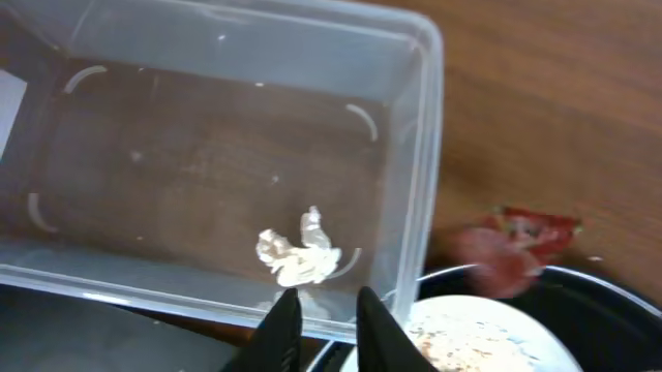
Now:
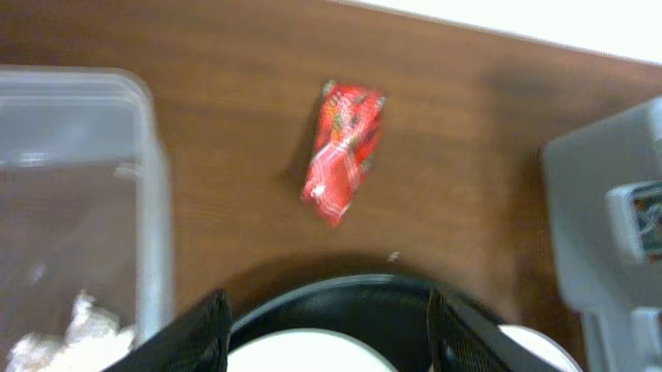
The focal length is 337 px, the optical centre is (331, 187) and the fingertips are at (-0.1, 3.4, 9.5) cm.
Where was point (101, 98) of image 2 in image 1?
[393, 34]
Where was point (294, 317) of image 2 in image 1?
[472, 286]
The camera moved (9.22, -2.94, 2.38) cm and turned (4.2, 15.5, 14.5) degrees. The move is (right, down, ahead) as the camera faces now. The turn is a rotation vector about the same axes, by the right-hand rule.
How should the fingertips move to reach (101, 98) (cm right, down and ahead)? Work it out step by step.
Match in image 1: (393, 34)
Lens distortion: small
Corrected for the turn = (393, 34) rotated by (-4.2, -15.5, -14.5) degrees = (265, 64)
Shift in x = 265 − 101 = 164 px
Pixels from centre = 265 − 331 = -66 px
Depth = (focal length × move right − pixels from centre × move ahead) ÷ shift = (337 × 9.22 − (-66) × 2.38) ÷ 164 = (3107.14 − (-157.08)) ÷ 164 = 3264.22 ÷ 164 = 19.9 cm
Right of the camera ≈ -13.8 cm
Down from the camera ≈ -5.3 cm
From the fingertips = (right, down, depth) − fingertips = (-13.8, -5.3, 19.9) − (-0.1, 3.4, 9.5) = (-13.7, -8.7, 10.4) cm
Would closing now pinch that exact spot? no
